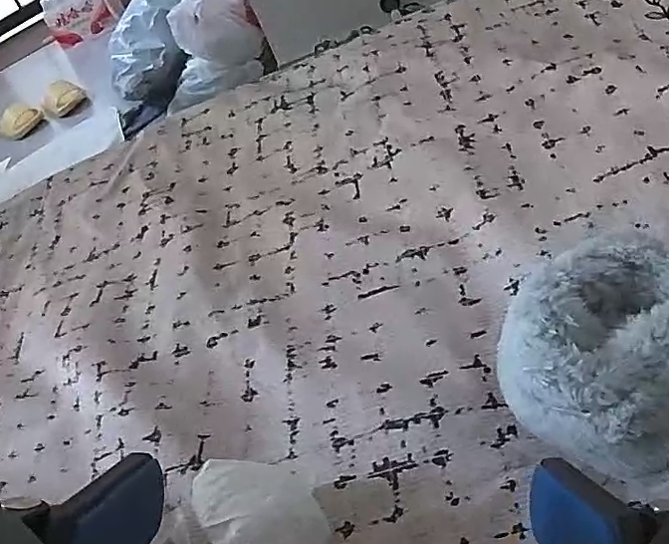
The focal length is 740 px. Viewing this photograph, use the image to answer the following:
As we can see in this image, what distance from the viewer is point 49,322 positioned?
45.6cm

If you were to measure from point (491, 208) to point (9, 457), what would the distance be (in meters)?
0.295

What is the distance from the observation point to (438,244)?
368mm

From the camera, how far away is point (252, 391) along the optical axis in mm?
350

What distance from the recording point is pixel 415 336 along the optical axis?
33.2cm

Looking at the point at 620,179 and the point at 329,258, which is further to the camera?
the point at 329,258

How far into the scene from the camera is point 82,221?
536mm

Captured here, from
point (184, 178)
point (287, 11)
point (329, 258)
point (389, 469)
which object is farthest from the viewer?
point (287, 11)

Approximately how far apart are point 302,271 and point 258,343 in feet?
0.168

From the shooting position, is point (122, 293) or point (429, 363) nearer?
point (429, 363)

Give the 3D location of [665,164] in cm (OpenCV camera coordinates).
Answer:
(15.7, -5.2, 32.9)

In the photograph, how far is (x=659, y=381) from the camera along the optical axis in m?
0.205

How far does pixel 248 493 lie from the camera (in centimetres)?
26.4

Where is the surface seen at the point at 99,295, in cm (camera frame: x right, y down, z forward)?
(-14.8, 1.4, 45.3)

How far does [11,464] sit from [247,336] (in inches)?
6.09

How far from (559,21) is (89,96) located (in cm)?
184.9

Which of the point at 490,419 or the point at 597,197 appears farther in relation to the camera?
the point at 597,197

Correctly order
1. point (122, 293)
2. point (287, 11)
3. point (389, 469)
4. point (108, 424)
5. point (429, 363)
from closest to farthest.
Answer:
point (389, 469)
point (429, 363)
point (108, 424)
point (122, 293)
point (287, 11)

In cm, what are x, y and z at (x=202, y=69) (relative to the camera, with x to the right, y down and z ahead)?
(-28.9, -44.5, 157.9)

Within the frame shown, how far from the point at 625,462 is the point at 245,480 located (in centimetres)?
13.8

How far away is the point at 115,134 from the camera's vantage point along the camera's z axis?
69.13 inches

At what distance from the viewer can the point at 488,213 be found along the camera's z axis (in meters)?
0.364

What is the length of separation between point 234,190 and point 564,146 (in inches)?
8.55
